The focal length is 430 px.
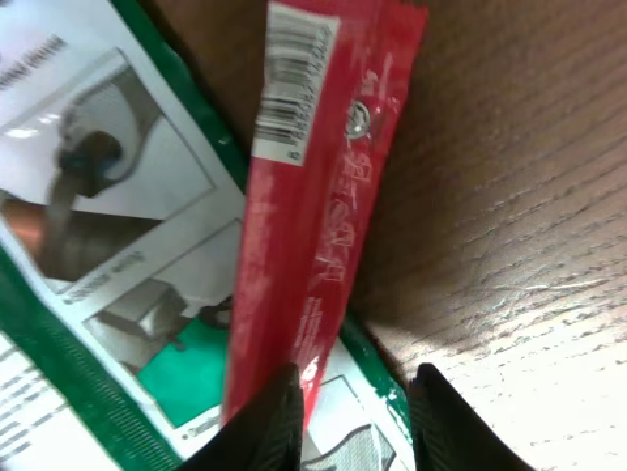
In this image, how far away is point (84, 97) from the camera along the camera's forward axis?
0.338 feet

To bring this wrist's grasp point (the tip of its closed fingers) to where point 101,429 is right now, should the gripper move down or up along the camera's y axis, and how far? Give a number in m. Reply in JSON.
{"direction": "down", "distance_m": 0.022}

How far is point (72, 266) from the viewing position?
11.2 cm

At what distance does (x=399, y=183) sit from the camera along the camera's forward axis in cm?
10.0

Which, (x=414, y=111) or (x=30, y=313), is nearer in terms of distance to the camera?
(x=414, y=111)

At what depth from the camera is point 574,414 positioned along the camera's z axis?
0.104m

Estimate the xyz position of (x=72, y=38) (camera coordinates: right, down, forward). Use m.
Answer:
(-0.054, -0.045, 0.100)

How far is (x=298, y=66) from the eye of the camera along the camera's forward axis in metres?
0.080

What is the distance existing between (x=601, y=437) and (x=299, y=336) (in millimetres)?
85

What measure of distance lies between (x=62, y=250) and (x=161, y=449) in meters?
0.061

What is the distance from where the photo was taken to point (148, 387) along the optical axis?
119 millimetres

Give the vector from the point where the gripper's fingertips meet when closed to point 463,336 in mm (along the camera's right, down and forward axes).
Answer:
(31, -8, 11)

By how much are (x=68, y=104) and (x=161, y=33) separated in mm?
27

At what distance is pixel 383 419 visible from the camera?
0.351 feet

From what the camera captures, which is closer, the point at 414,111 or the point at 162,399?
the point at 414,111

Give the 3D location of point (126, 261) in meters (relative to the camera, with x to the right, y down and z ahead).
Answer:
(-0.046, 0.006, 0.109)

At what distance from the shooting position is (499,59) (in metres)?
0.088

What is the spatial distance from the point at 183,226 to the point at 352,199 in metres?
0.043

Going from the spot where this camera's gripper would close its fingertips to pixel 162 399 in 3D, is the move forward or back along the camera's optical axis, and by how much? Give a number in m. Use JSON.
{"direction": "forward", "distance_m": 0.024}

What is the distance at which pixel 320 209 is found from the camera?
87mm

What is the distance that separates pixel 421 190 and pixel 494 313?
0.036 m

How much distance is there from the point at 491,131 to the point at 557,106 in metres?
0.014

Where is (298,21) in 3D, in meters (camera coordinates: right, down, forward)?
(-0.003, -0.040, 0.079)

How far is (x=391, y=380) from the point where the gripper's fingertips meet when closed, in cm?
1.8
